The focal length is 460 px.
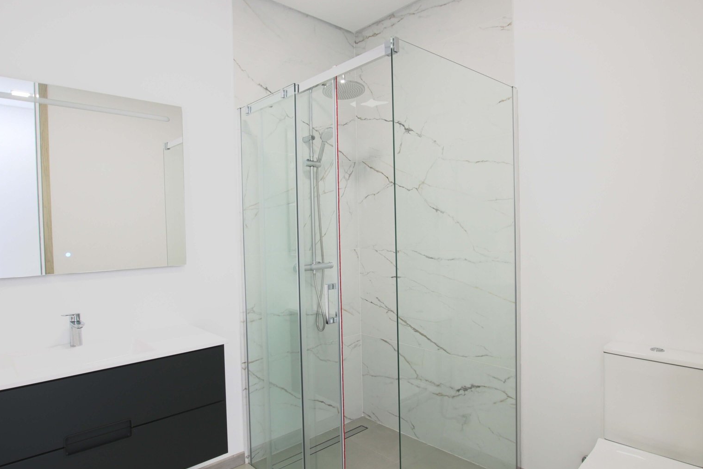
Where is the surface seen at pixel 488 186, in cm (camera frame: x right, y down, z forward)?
(66, -23, 219)

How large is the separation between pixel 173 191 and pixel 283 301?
31.3 inches

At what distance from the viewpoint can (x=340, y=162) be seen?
80.8 inches

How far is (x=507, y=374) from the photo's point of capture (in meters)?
2.32

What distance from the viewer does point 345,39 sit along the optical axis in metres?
3.30

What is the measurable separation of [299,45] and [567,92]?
5.56 ft

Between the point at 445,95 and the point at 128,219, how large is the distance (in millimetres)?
1602

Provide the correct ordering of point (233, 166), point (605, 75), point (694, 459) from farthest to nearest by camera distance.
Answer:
point (233, 166) > point (605, 75) > point (694, 459)

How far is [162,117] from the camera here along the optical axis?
94.7 inches

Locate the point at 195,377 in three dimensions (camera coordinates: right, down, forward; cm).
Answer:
(-67, 61, 203)

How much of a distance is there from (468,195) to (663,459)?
1.30 meters

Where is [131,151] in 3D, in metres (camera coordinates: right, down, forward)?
(-1.06, -0.40, 2.32)

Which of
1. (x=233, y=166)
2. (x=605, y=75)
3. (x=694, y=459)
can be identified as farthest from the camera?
(x=233, y=166)

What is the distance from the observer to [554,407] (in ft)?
7.36

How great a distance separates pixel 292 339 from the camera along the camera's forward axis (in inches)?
92.4

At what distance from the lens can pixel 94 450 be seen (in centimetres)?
178

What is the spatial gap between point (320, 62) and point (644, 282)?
7.68 ft

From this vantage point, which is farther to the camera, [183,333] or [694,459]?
[183,333]

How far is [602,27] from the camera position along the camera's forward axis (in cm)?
202

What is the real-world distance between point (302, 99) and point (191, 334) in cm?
125

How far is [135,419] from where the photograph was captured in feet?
6.16

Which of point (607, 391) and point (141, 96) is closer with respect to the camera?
point (607, 391)

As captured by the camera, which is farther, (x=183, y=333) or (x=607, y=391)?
(x=183, y=333)
